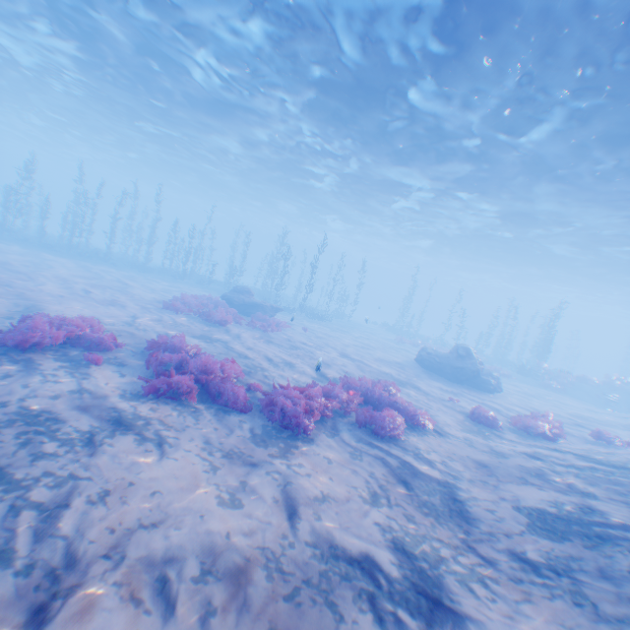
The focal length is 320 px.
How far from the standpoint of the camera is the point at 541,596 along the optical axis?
4059 millimetres

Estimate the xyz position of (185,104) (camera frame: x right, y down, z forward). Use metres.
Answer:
(-8.89, -14.44, 21.64)

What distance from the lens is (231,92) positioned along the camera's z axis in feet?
60.0

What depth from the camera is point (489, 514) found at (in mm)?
5797

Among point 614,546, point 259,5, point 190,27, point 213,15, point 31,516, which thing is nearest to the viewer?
point 31,516

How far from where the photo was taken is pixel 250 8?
39.2 ft

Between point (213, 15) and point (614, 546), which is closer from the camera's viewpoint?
point (614, 546)

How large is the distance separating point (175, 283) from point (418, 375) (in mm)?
21538

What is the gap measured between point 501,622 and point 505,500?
10.0 ft

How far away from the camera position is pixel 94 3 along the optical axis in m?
14.1

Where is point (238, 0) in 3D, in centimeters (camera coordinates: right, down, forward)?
(-284, -1172, 1173)

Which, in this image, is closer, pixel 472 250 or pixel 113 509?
pixel 113 509

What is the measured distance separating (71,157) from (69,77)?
137ft

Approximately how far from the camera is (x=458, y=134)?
53.2 ft

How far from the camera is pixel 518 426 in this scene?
12219mm

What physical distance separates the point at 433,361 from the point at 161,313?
15808mm

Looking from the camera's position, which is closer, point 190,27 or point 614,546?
point 614,546

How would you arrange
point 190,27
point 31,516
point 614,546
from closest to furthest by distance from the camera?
1. point 31,516
2. point 614,546
3. point 190,27

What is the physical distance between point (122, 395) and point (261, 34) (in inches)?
590

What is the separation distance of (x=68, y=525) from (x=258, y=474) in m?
2.59

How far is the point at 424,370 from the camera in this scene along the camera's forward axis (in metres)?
19.7

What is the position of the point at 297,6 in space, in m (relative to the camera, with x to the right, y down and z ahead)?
(-0.62, -11.04, 11.27)

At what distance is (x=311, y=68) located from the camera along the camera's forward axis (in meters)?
14.3
